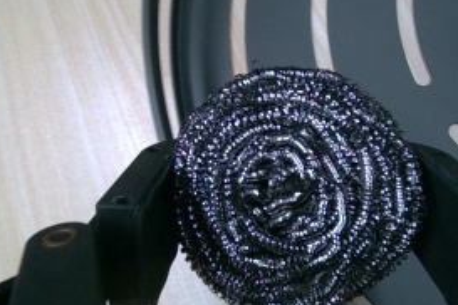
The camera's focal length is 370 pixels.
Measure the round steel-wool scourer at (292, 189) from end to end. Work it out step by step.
Actual size ~ 5.1 cm
Opposite edges: (187, 259), (394, 122)
Apparent size = sqrt((394 - 187)**2 + (259 - 122)**2) = 248 px
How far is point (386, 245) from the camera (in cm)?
7.0
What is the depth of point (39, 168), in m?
0.18
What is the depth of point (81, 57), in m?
0.19
